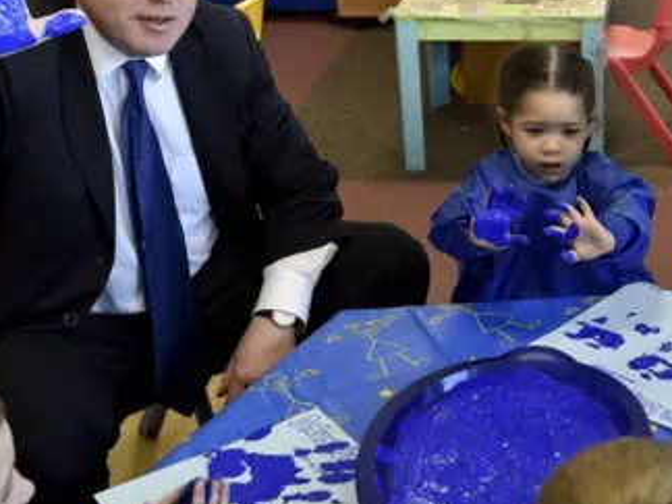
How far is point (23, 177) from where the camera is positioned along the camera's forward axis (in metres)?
1.65

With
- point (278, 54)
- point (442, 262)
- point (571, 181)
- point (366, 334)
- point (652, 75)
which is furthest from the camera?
point (278, 54)

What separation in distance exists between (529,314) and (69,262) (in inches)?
25.2

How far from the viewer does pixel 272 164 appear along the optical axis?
1.87 metres

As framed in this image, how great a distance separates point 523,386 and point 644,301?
307 mm

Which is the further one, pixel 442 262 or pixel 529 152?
pixel 442 262

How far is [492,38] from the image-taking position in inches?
118

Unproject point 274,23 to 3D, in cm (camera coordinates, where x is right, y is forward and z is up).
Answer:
(-24, 468, 89)

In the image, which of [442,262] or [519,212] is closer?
[519,212]

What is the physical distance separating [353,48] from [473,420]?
3099 mm

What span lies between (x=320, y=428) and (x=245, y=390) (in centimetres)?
17

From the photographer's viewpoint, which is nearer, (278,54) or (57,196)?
(57,196)

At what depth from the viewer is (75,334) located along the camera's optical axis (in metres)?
1.71

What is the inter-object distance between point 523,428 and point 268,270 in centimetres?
56

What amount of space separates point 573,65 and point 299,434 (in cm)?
87

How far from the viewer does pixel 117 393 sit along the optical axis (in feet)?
5.68

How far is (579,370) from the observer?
1435 mm

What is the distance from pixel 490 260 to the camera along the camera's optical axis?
1.93 metres

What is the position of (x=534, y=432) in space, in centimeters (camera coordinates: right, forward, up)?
(22, 135, -20)

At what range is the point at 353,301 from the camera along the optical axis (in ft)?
6.12

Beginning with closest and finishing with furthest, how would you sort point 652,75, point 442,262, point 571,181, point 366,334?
point 366,334, point 571,181, point 442,262, point 652,75

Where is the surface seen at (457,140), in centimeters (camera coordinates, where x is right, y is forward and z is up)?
(36, 348, 33)

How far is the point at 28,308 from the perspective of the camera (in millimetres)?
1694
